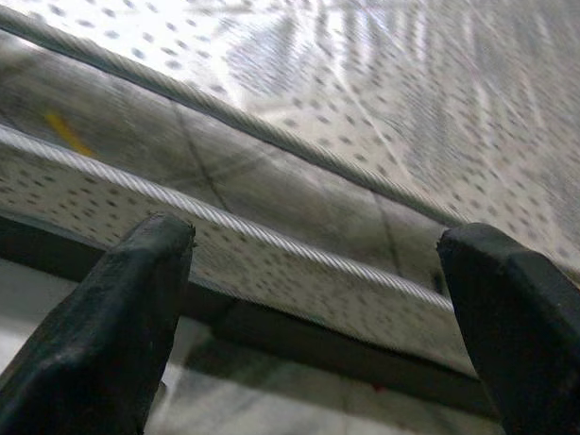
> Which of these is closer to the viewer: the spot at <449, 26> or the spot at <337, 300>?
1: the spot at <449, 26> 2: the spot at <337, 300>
2
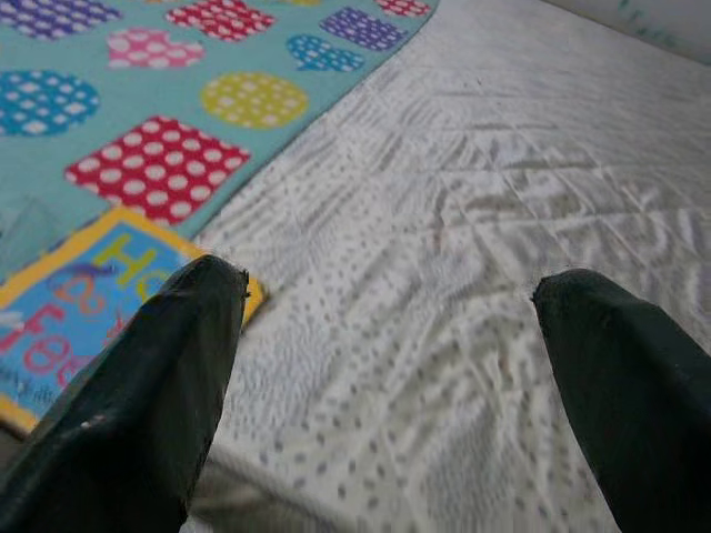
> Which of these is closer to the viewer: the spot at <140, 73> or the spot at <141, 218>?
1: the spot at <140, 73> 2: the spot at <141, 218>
2
